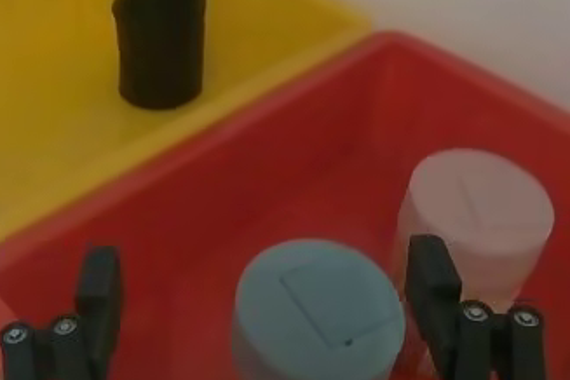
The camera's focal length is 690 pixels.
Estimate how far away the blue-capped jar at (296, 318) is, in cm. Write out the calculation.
Real span ≈ 4.8 cm
Opposite edges: (236, 316), (403, 324)
Apparent span = √((403 - 236)² + (324 - 316)²) = 167 px
Depth = focal length · real span / apparent span = 690 · 4.8 / 167 = 19.8 cm
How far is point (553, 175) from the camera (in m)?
0.305
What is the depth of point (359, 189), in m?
0.354
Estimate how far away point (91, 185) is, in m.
0.250
